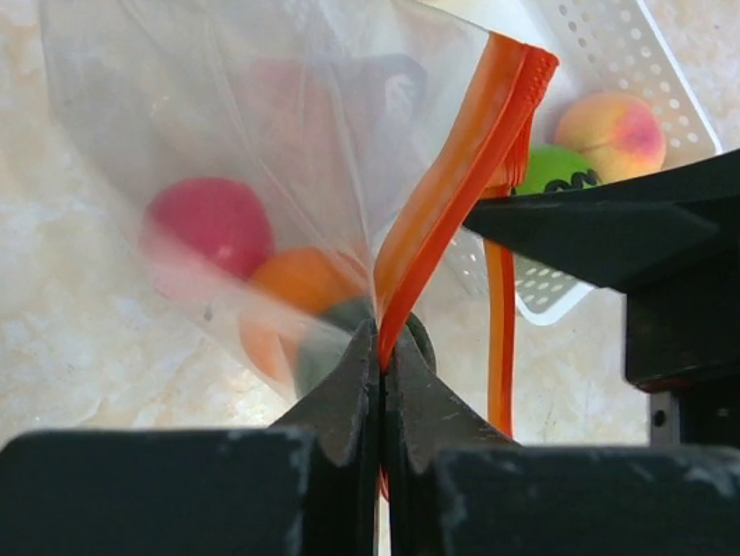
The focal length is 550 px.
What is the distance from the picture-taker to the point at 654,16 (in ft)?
1.56

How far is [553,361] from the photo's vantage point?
0.45m

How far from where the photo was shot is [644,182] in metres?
0.17

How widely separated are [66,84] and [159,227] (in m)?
0.11

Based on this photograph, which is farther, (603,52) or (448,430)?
(603,52)

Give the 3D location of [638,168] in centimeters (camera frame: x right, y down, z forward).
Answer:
(19.4, -7.9, 38.6)

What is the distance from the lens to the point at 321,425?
0.268 ft

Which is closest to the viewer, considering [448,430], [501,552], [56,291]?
[501,552]

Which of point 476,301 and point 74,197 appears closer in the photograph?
point 74,197

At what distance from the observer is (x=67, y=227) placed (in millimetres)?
348

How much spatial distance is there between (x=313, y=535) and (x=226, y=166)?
343mm

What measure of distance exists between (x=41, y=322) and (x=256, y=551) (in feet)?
1.22

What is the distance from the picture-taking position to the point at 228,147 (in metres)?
0.36

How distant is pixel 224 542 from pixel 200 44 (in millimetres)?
379

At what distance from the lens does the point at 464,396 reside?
16.83 inches

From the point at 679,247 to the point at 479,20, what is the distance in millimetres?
310

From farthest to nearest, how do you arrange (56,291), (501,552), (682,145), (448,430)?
(682,145) → (56,291) → (448,430) → (501,552)

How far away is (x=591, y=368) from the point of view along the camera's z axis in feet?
1.51

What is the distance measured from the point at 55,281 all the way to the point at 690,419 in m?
0.35

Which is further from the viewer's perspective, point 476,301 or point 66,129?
point 476,301

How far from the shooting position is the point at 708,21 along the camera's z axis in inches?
19.45

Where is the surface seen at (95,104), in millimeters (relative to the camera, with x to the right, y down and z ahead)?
(-177, -112, 350)

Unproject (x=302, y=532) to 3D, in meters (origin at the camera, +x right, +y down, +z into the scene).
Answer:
(-0.004, 0.016, 0.036)
